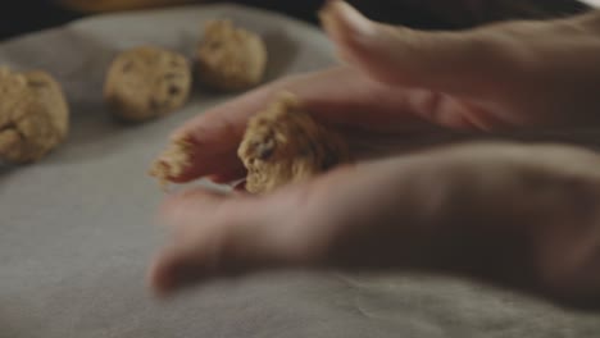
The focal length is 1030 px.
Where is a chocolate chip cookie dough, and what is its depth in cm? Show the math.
Location: (287, 146)
Edges: (240, 156), (339, 136)
Size in the image = √((339 − 240)² + (156 − 136)²) = 101 px
Physical size ≈ 4.0 cm
Distance from the camera = focal length × physical size ÷ size in the image = 1030 × 4.0 ÷ 101 = 40.8 cm
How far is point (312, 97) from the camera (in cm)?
45.1
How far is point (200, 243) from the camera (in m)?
0.315
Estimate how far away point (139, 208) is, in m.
0.571
